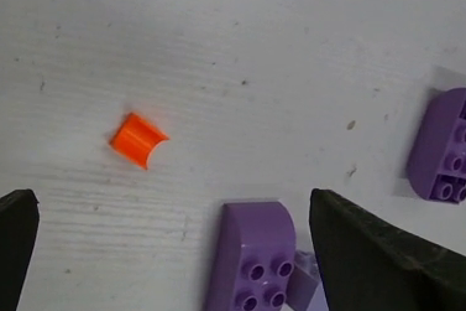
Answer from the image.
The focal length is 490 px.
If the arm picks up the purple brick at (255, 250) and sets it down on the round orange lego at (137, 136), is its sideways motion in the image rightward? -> no
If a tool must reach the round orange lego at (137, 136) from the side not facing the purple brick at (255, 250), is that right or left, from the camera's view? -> left
